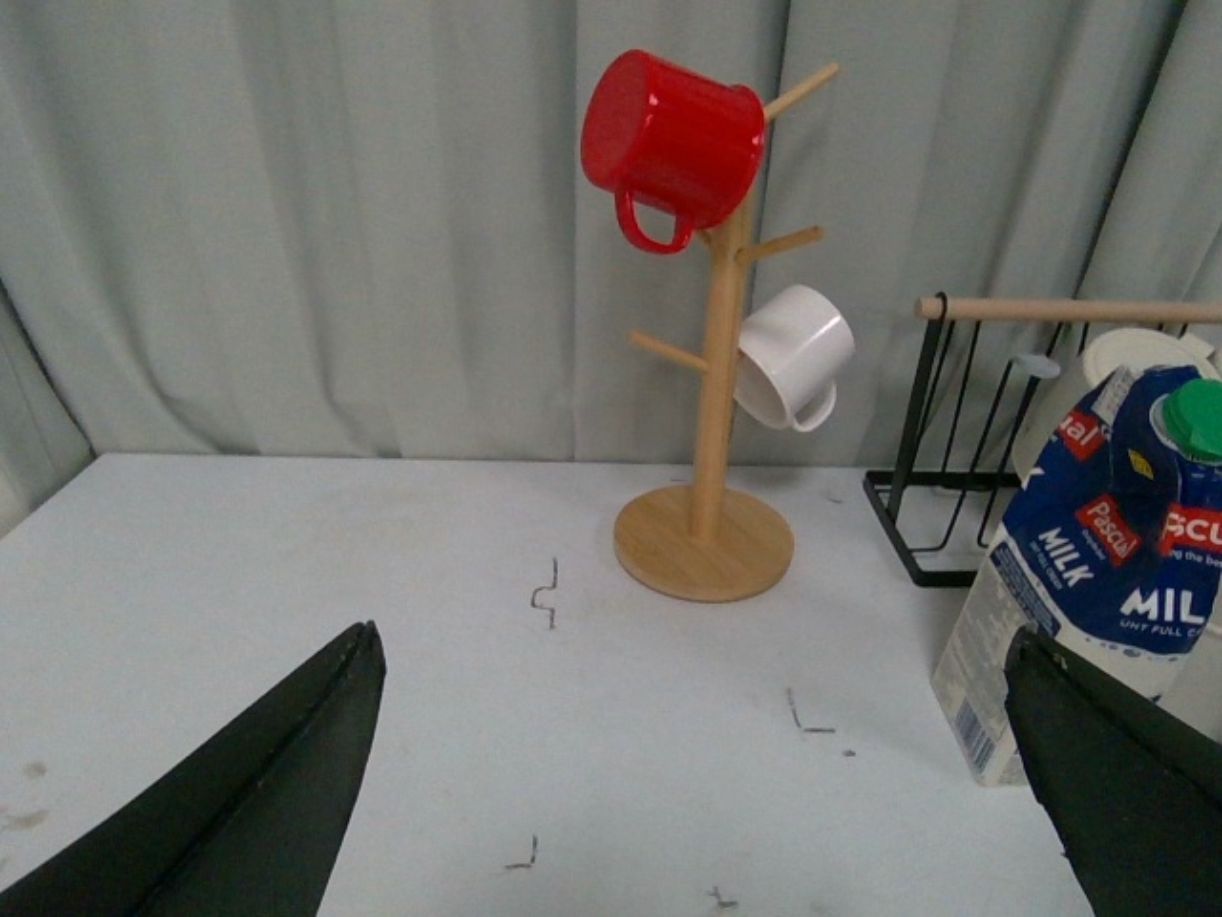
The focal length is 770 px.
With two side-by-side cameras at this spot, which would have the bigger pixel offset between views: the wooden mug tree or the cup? the cup
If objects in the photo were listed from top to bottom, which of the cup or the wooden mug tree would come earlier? the cup
